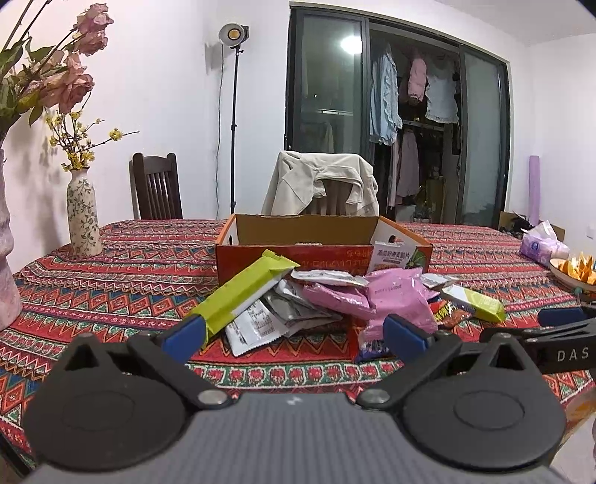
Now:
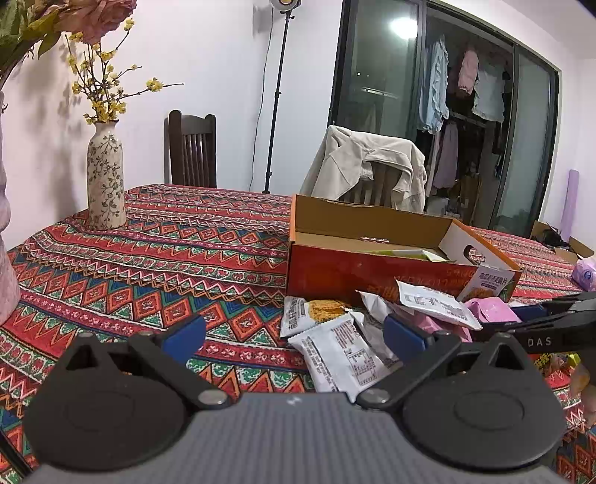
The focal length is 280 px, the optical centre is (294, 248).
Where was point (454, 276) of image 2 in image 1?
[356, 256]
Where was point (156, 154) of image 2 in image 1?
[124, 194]
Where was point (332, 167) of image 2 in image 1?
[286, 189]
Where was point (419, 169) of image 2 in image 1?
[369, 179]
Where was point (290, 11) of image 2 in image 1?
[239, 45]
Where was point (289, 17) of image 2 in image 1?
[238, 51]
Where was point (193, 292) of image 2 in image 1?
[152, 292]
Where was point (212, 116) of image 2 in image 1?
[173, 155]
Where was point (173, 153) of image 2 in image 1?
[139, 191]
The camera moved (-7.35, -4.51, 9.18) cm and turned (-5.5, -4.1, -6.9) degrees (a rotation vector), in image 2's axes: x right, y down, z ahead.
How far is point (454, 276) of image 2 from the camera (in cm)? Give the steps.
Match in image 1: (356, 256)
Lens distortion: too large to triangulate
Depth ≈ 29.0 cm
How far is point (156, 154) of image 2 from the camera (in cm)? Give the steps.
Match in image 1: (124, 194)
Lens distortion: too large to triangulate
Depth ≈ 76.4 cm
